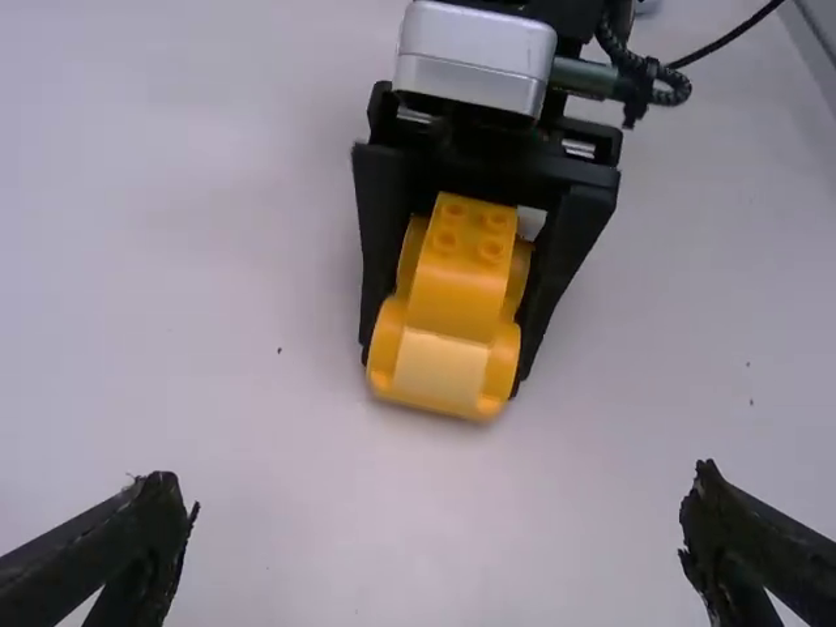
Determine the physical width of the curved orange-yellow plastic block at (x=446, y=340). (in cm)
~4.6 centimetres.
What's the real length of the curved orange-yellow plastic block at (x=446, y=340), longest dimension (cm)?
~8.1 centimetres.
